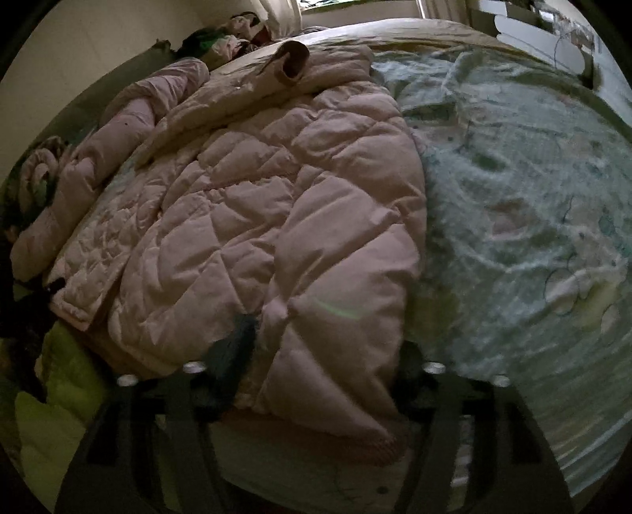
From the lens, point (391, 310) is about 0.09 metres away.
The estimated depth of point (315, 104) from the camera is 0.24 metres.
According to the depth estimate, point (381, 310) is 0.09 metres from the camera.
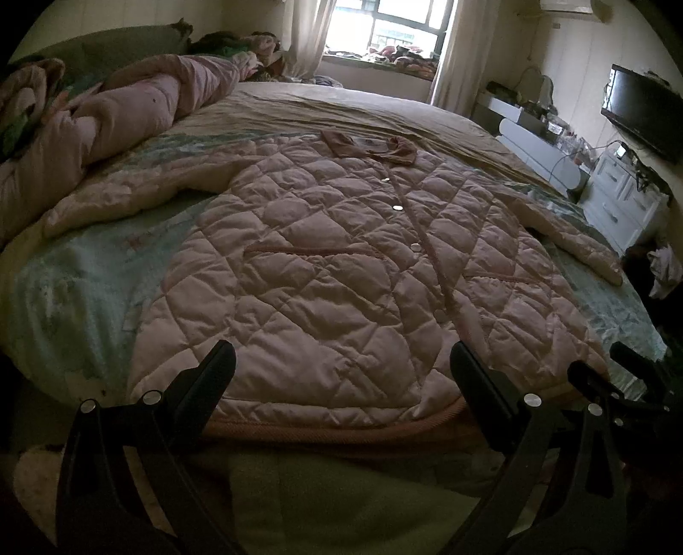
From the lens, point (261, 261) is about 0.21 metres away.
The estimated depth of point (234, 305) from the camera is 0.18 metres.
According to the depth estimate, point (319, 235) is 0.24 metres from the camera.
